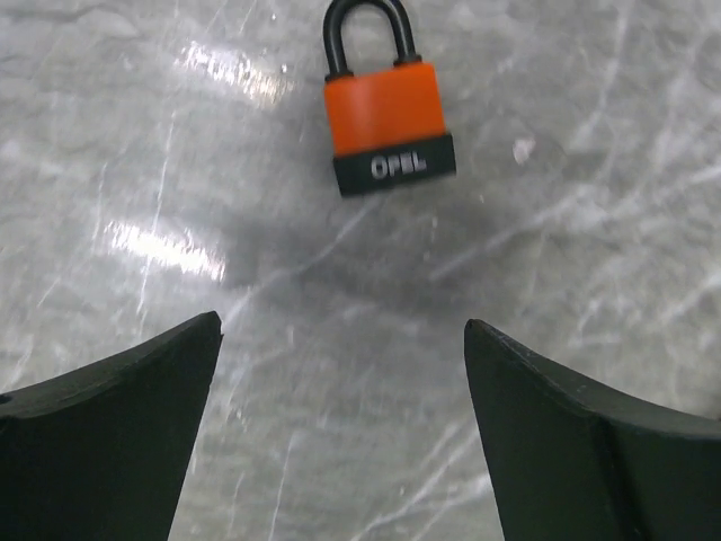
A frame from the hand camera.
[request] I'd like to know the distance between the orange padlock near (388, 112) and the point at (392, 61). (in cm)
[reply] 2.9 cm.
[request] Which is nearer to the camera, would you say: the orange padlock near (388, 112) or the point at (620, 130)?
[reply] The orange padlock near (388, 112).
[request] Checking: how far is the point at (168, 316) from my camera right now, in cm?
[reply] 19.8 cm.
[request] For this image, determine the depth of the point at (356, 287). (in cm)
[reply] 20.2 cm.
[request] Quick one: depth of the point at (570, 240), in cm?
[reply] 20.5 cm.
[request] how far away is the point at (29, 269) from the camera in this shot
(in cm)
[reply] 18.6 cm.
